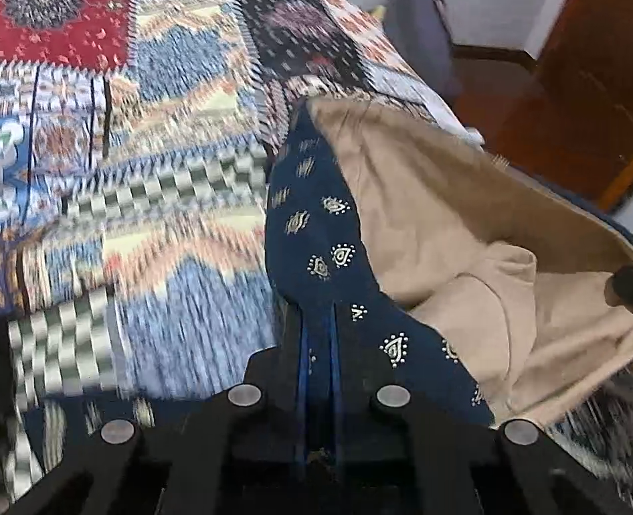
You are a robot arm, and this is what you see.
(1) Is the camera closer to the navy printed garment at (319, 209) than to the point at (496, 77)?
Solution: Yes.
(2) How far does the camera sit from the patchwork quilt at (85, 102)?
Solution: 34.7 cm.
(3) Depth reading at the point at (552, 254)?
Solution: 18.5 cm.
